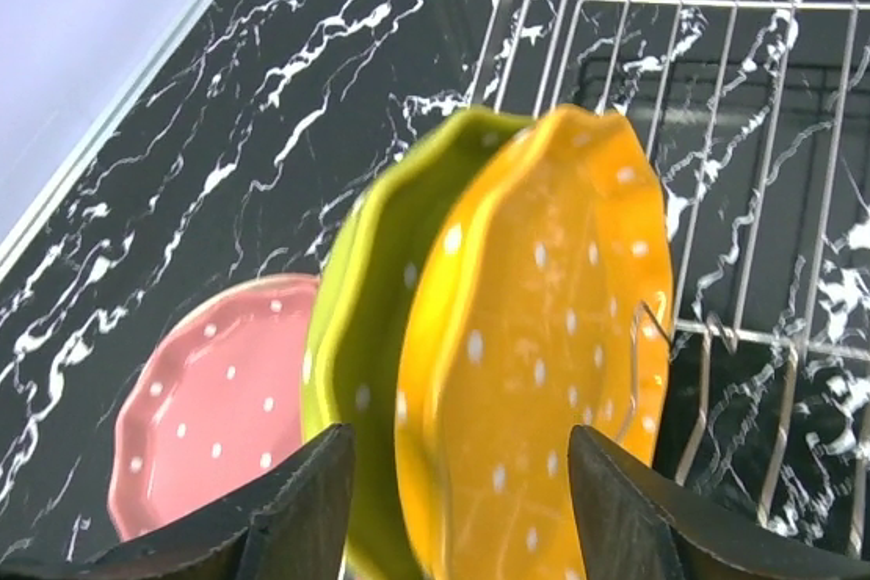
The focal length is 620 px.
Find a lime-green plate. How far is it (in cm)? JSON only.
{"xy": [383, 245], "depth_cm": 16.8}
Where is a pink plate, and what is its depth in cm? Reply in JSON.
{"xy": [212, 409], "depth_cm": 36.7}
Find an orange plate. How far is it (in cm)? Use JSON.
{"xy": [480, 456], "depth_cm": 17.6}
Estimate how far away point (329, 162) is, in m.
0.41
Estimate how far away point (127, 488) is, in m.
0.36
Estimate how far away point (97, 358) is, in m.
0.42
